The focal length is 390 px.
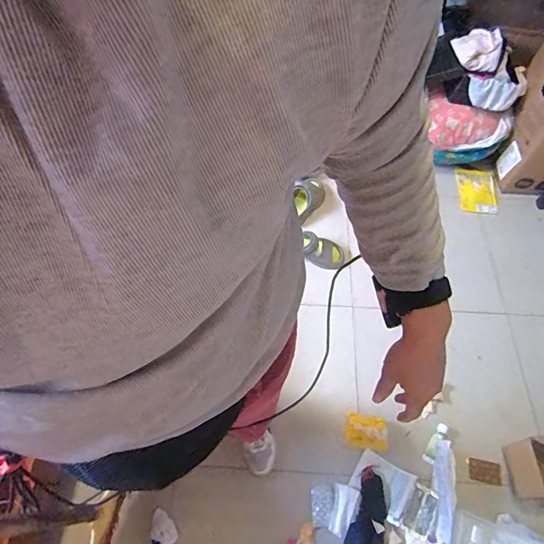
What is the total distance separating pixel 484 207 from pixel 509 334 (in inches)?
23.68

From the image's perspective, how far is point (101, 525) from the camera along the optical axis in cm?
84.1

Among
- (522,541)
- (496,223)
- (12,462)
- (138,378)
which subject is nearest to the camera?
(138,378)

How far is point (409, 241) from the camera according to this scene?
0.38 meters

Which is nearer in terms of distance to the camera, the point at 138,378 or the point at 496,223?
the point at 138,378

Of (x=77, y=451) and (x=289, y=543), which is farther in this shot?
(x=289, y=543)

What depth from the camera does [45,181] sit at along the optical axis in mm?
133

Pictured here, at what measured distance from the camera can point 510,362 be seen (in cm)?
142.4

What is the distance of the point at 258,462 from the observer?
124.6cm

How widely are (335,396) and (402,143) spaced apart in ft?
3.85

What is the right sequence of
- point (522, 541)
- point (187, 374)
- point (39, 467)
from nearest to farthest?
1. point (187, 374)
2. point (39, 467)
3. point (522, 541)

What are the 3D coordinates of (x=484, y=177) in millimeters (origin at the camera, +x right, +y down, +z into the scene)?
(1026, -454, 1858)

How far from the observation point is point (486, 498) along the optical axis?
1.18 meters

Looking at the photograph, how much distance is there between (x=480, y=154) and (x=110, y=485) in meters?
1.91

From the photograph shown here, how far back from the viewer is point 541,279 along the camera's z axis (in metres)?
1.73

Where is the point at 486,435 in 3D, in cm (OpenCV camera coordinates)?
(72.3, 55.0, 129.6)

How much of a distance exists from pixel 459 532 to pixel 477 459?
9.27 inches

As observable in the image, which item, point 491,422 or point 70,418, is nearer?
point 70,418

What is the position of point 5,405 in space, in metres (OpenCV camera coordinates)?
(-0.162, 0.081, 0.235)

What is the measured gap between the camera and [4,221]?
13.6 cm

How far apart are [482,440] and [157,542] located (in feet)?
3.57

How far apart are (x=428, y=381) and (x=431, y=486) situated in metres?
0.96

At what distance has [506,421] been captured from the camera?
1.31 meters
